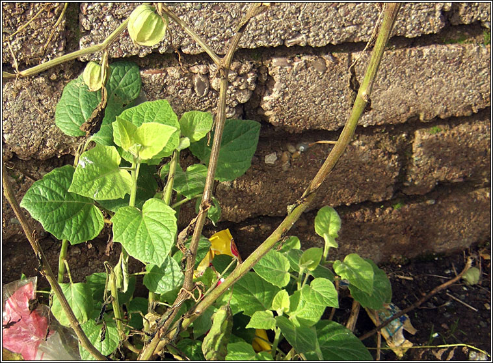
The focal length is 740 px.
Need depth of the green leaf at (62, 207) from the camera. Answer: 59.3 cm, roughly.
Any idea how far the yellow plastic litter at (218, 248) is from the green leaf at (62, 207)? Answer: Roughly 20.3 cm in a straight line.
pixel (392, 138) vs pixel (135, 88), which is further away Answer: The farther one is pixel (392, 138).
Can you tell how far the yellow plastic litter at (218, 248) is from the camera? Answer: About 75.1 cm from the camera.
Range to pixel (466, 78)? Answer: Depth: 77.3 cm.
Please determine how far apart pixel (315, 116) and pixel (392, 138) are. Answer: Looks like 9.8 cm.
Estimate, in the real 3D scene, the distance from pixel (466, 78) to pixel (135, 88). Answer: 34.7 cm
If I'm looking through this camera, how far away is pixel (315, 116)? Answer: Somewhere near 74.3 cm.
